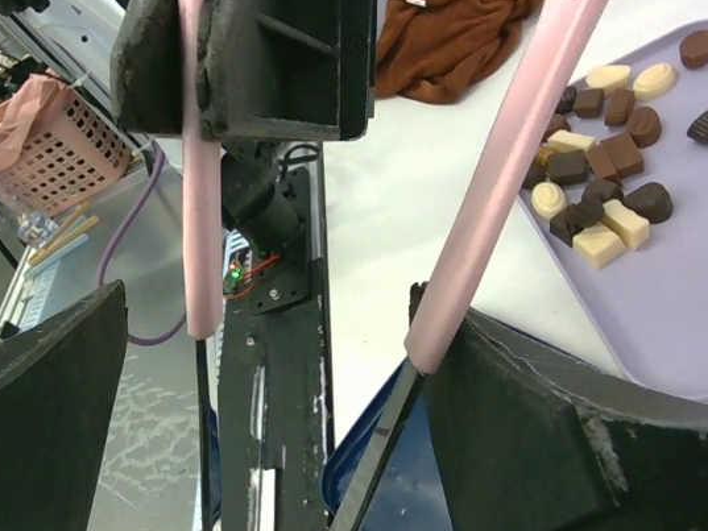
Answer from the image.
Is the gripper's right side, from the camera's view, the side facing the chocolate at (613, 161)? yes
Which way should the chocolate at (613, 161) slide to reach the nearer side edge of the photo, left or right? right
